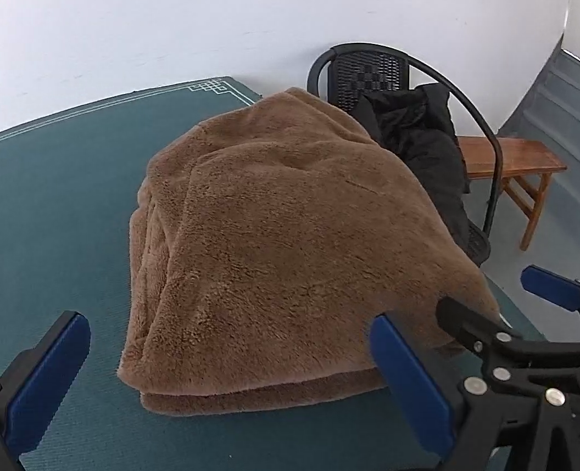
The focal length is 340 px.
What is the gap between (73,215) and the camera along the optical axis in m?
0.31

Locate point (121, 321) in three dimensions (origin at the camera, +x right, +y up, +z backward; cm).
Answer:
(-13.0, -7.0, -23.6)

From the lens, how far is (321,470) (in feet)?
0.58

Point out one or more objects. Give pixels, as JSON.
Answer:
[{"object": "brown fleece garment", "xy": [279, 247]}]

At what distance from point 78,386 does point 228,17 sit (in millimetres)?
671

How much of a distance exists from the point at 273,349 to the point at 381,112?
0.79 m

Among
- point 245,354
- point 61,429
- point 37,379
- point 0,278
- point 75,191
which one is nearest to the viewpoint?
point 37,379

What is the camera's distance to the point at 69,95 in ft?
1.59

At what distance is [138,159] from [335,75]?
1.793ft

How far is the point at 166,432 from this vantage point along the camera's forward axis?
182 mm

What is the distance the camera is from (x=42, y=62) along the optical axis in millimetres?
409

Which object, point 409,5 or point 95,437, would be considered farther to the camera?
point 409,5

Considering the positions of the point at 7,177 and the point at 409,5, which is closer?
the point at 7,177

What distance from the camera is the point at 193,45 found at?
57.0cm

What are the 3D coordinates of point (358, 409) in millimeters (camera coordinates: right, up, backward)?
(52, -120, -211)

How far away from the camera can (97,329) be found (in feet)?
0.74

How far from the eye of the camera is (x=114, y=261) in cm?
27.8

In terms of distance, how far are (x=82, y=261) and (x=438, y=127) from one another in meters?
0.84
